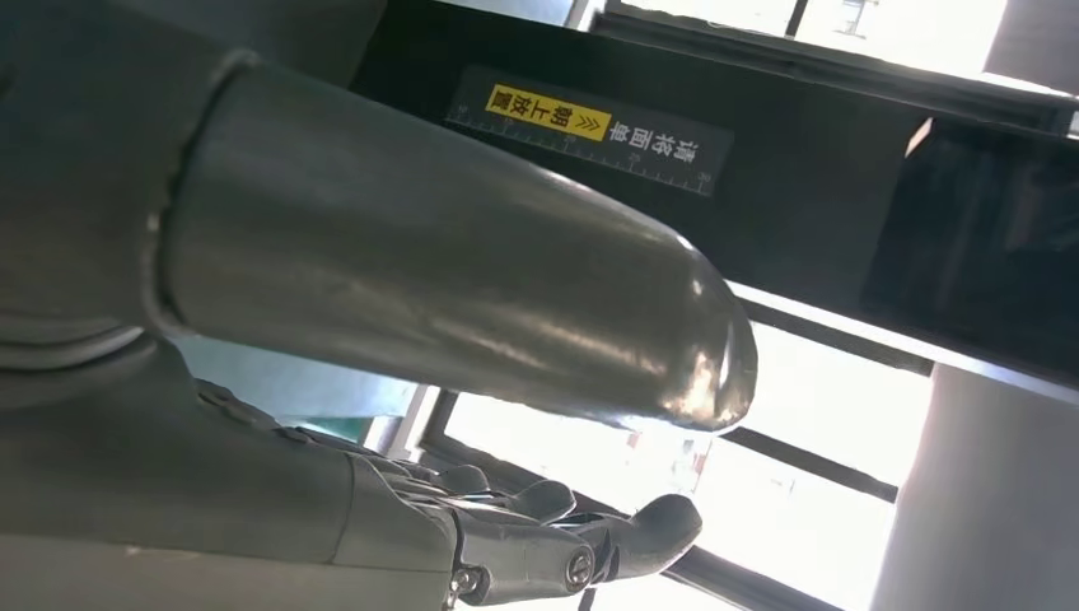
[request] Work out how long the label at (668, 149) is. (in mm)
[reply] 197 millimetres
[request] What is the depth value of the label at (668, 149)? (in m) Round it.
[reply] 0.36 metres
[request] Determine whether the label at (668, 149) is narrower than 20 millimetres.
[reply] no
